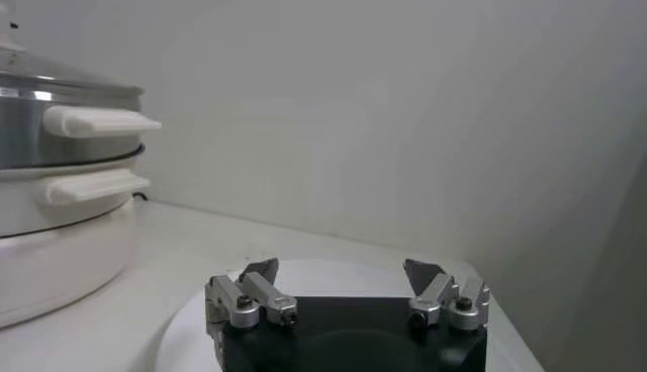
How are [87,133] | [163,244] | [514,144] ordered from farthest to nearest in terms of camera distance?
[514,144] > [163,244] > [87,133]

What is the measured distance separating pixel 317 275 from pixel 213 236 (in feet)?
0.689

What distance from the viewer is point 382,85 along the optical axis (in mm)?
559

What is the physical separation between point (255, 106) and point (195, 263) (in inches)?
11.42

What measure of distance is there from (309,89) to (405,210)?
27.7cm

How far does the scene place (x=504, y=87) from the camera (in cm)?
53.9

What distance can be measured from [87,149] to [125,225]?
115 millimetres

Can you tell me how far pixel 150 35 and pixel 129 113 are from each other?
1.211 ft

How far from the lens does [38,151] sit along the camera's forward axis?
265 millimetres

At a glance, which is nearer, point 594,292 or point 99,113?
point 99,113

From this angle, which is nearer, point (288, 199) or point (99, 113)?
point (99, 113)

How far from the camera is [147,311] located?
34.6cm

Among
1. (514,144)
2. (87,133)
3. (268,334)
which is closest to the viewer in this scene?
(268,334)

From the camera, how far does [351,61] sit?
0.557 meters

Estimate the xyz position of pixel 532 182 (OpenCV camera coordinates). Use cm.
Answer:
(35.5, -0.9, 56.9)

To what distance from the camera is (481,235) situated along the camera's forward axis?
0.601 m

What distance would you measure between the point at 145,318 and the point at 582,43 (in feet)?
2.322

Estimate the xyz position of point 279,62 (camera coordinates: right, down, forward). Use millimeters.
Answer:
(-83, -217, 572)

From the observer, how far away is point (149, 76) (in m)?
0.612

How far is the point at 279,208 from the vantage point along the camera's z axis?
633mm

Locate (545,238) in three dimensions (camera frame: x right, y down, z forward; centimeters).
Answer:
(39.1, 9.1, 58.9)

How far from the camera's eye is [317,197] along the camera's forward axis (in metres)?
0.619

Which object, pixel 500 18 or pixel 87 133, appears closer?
pixel 87 133
